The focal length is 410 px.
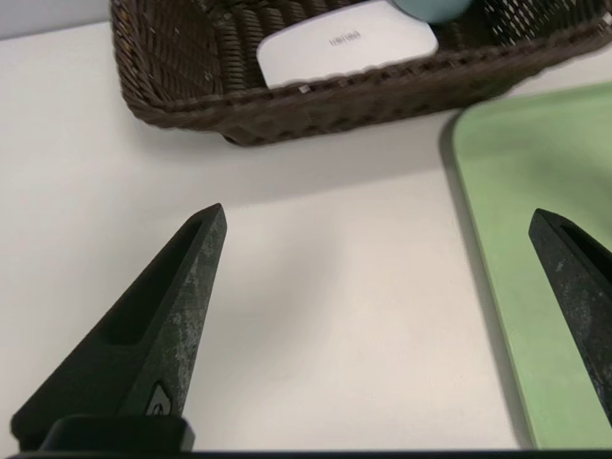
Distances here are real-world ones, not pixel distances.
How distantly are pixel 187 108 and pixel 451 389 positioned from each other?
23.6 cm

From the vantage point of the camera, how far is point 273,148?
1.111 feet

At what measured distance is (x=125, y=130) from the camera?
1.204 feet

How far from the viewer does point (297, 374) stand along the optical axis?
0.278m

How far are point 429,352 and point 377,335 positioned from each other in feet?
0.120

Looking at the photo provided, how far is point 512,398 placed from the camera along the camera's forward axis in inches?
9.90

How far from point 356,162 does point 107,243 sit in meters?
0.204

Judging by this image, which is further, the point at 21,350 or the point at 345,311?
the point at 21,350

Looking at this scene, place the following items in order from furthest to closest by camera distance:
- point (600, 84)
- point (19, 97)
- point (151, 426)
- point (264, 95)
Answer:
1. point (19, 97)
2. point (600, 84)
3. point (264, 95)
4. point (151, 426)

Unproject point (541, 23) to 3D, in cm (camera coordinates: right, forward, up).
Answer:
(16.6, 27.3, 14.5)

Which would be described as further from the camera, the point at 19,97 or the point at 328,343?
the point at 19,97

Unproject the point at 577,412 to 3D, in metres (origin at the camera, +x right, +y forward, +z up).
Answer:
(0.171, 0.240, -0.115)

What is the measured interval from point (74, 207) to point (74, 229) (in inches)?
0.74

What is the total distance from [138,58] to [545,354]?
316mm

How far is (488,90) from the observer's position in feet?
0.946

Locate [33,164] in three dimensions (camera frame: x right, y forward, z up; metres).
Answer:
(-0.230, 0.370, 0.055)

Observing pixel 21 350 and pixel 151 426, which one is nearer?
pixel 151 426

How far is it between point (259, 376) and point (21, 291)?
0.198 m

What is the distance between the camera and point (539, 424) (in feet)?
0.795

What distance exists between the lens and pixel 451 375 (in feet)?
0.858

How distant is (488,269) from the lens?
27.1cm

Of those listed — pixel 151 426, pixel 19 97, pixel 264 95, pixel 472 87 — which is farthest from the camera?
pixel 19 97

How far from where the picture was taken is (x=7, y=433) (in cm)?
29.7
